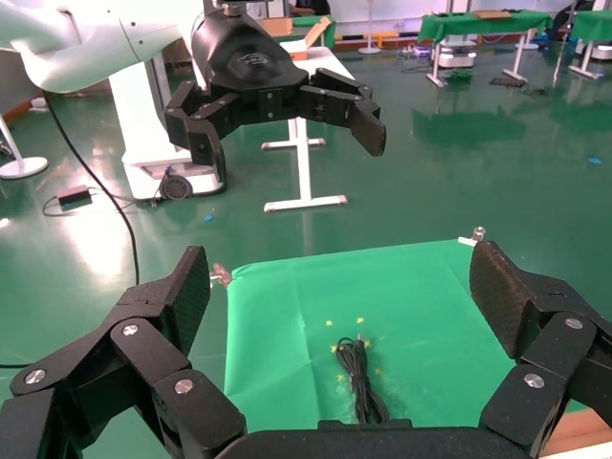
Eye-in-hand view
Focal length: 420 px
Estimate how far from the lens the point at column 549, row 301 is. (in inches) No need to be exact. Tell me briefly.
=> The point at column 549, row 301 is at a depth of 4 in.
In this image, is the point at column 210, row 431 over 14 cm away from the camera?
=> No.
